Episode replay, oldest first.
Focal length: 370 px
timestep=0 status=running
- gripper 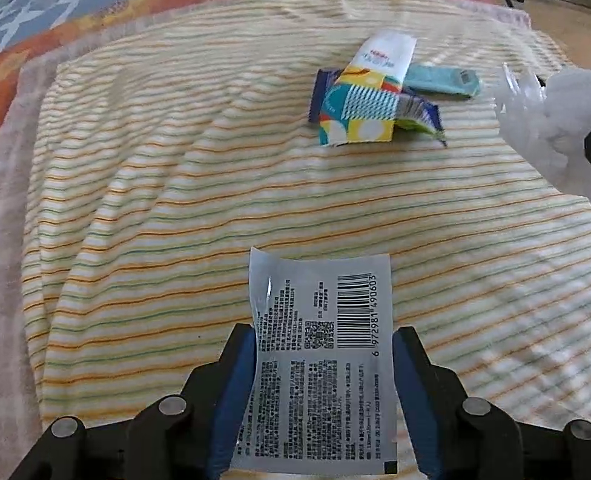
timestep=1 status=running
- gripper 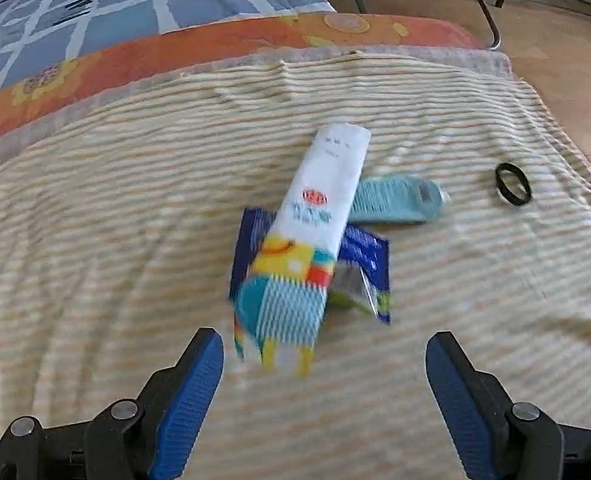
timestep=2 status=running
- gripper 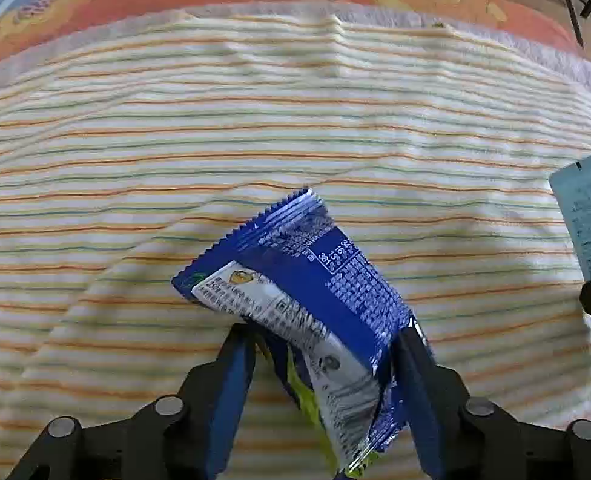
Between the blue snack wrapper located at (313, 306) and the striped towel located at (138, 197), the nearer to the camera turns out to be the blue snack wrapper.
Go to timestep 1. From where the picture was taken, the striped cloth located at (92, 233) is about 228 millimetres away.
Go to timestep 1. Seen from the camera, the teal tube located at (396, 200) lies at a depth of 242 millimetres.
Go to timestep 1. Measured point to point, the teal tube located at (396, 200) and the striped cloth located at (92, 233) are 208 millimetres apart.
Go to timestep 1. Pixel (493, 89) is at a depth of 344 millimetres.
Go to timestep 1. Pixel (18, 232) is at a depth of 226 millimetres.
